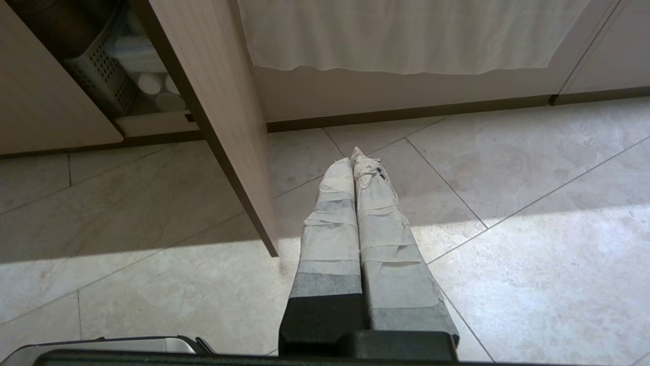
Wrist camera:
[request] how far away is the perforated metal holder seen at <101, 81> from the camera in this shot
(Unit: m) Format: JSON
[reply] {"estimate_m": 0.879}
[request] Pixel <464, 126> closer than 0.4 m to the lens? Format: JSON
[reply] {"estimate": false}
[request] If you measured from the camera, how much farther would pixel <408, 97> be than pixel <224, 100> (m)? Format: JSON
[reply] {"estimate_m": 0.459}
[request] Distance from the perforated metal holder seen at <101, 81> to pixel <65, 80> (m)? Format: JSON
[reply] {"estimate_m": 0.110}
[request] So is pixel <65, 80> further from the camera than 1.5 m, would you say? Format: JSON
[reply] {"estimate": false}
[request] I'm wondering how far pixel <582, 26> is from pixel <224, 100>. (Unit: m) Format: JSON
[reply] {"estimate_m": 0.886}
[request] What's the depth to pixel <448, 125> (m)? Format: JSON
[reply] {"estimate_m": 0.985}
